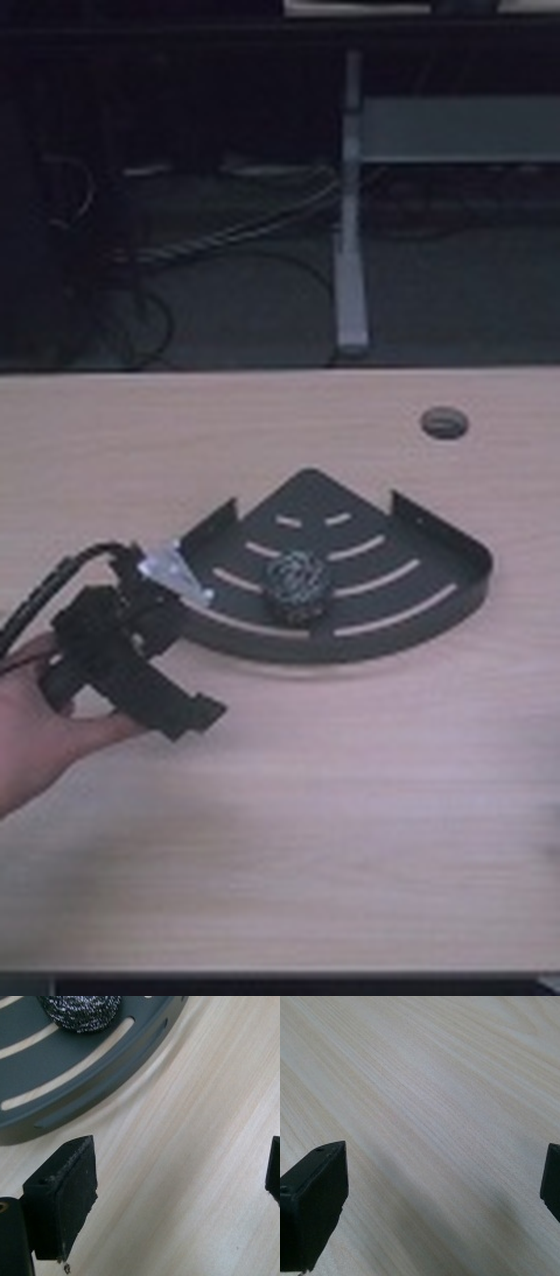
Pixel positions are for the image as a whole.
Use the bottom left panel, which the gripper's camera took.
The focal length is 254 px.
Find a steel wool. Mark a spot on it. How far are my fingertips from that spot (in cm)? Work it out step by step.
Where the fingertips would meet: at (181, 1152), depth ~ 11.4 cm
Steel wool: at (78, 1010), depth ~ 16.6 cm
Ahead = object depth - fingertip depth = 16.6 - 11.4 = 5.2 cm
Right of the fingertips ~ -6.3 cm
Down from the fingertips ~ -9.0 cm
Distance = sqrt(ahead**2 + right**2 + down**2) = sqrt(5.2**2 + (-6.3)**2 + (-9.0)**2) = 12.2 cm
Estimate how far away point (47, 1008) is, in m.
0.170
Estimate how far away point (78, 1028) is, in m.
0.181
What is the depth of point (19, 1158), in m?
0.176
